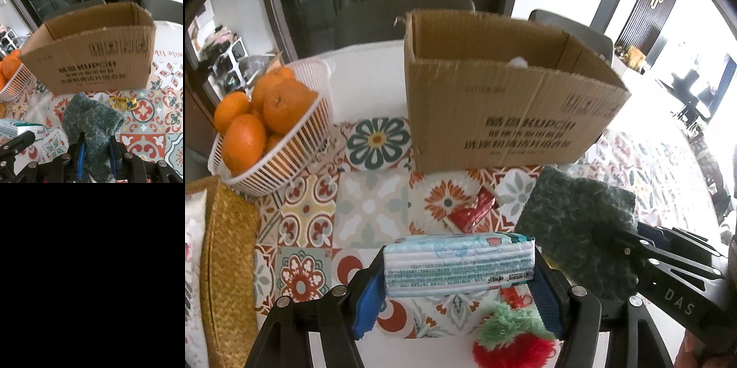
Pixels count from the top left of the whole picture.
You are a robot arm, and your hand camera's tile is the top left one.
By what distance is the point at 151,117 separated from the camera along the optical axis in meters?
0.198

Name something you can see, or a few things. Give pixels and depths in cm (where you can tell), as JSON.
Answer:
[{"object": "yellow minion keyring", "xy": [123, 104]}, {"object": "dark green knitted glove", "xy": [92, 124], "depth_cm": 10.5}]

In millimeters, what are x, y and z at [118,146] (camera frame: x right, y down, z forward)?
(22, 44, 81)

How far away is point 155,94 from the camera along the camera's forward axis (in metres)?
0.220

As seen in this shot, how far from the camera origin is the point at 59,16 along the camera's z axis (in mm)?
230

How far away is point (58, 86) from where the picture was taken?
25.2 cm

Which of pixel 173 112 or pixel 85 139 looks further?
pixel 173 112

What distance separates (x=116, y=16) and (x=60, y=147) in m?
0.330

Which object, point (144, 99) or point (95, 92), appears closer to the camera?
point (144, 99)

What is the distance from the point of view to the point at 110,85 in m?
0.232

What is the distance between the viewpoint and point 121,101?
0.697 ft

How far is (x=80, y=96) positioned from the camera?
155mm

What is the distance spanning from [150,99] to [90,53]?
16.0 cm

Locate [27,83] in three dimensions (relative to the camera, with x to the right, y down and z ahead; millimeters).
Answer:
(-236, -36, 366)

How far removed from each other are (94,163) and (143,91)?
0.641 feet

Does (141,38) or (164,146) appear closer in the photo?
(141,38)

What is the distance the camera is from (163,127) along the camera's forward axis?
18.0 centimetres

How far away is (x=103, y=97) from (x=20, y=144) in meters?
0.193
